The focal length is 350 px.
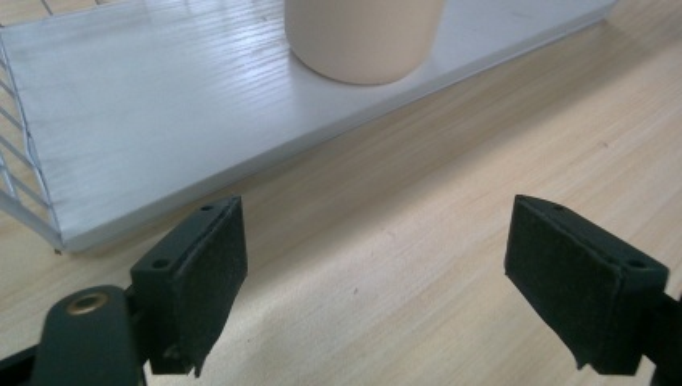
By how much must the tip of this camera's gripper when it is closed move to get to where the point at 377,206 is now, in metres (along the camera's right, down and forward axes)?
(0.008, -0.001, 0.055)

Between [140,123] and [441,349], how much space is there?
16.5 cm

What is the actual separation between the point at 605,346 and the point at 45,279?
0.589ft

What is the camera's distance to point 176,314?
2.53 inches

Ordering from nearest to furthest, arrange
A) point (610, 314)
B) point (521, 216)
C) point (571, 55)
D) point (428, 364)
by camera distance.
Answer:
point (610, 314)
point (521, 216)
point (428, 364)
point (571, 55)

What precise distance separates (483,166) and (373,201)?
66 mm

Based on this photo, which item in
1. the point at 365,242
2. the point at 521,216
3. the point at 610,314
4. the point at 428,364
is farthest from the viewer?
the point at 365,242

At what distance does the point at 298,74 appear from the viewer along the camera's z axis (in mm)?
192

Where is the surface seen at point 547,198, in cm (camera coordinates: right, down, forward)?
(10.7, 0.3, 18.0)

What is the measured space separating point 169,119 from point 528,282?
162mm

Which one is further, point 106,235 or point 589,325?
point 106,235

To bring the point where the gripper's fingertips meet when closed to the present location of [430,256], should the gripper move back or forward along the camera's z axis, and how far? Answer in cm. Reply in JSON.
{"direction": "forward", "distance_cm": 4.2}

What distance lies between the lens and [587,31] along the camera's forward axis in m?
0.276

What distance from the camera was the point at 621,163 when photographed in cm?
19.9

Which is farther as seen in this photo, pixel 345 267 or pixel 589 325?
pixel 345 267

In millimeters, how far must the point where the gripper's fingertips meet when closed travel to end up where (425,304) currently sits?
55

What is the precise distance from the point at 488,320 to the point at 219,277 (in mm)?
112

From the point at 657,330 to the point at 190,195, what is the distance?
0.152 metres

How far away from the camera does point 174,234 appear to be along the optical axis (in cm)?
7.7

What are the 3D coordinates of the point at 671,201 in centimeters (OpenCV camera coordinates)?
(17.7, 0.5, 18.6)

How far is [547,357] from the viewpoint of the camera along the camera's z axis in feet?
0.447

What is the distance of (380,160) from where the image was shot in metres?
0.184

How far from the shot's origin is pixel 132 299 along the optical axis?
65 millimetres

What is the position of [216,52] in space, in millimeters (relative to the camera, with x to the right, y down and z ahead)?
(-71, -80, 197)

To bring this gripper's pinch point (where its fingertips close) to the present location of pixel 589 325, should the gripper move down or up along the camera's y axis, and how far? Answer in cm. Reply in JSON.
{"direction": "down", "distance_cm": 1.9}

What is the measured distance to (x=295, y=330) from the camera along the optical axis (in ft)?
0.439
